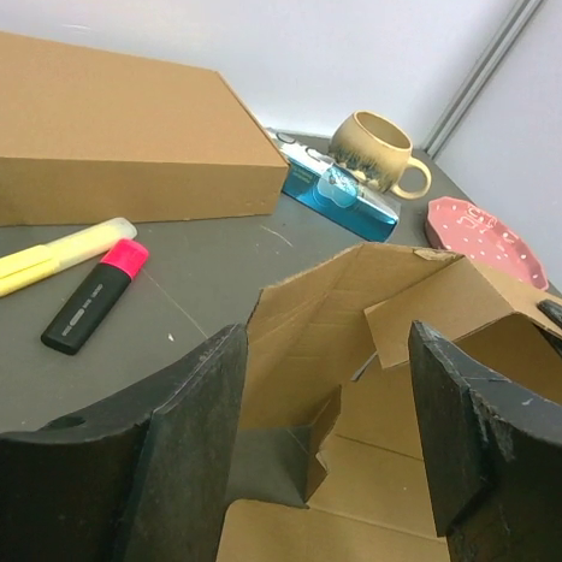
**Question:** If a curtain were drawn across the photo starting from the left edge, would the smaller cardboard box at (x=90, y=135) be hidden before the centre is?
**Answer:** yes

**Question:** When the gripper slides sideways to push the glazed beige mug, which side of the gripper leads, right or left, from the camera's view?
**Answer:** right

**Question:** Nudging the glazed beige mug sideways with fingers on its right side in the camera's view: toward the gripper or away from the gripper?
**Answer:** toward the gripper

